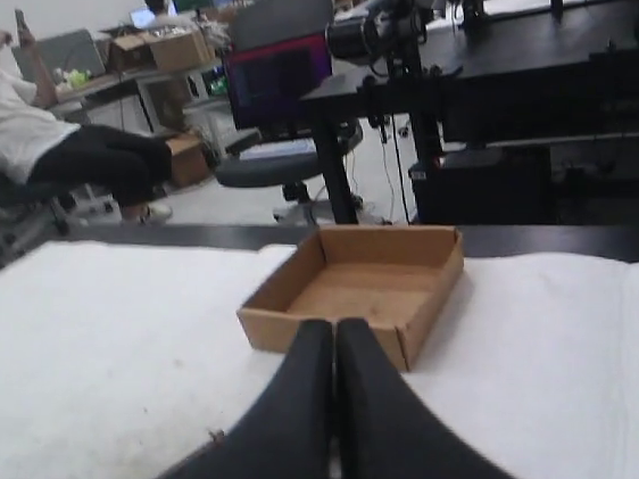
The camera sees the box seen at (380, 289) at a depth of 0.54 metres.
Measured from the camera, the farther of the spot at pixel (321, 110) and the spot at pixel (9, 432) is the spot at pixel (321, 110).
Looking through the camera, the spot at pixel (224, 386) is about 0.47 metres away.
Looking at the spot at pixel (489, 101) and the spot at pixel (117, 107), what sits nearer the lens is the spot at pixel (489, 101).
The estimated depth of the spot at pixel (118, 181) from the camera is 2.43 metres.
From where the picture was taken, the spot at pixel (216, 32) is about 3.61 metres away.
